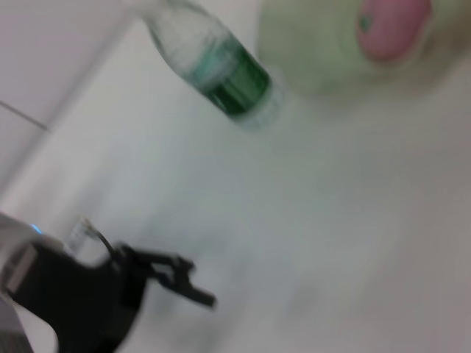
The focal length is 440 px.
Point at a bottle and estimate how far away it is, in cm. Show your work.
Location: (196, 45)
Opposite edges: (185, 80), (232, 34)
Span in pixels = sqrt((232 - 185)**2 + (80 - 34)**2) = 66 px
Actual span ~ 5.6 cm
Distance from the camera = focal length * actual span / span in pixels = 440 * 5.6 / 66 = 37.3 cm
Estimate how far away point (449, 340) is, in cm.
26.6
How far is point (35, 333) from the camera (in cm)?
52.6
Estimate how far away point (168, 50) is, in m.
0.368
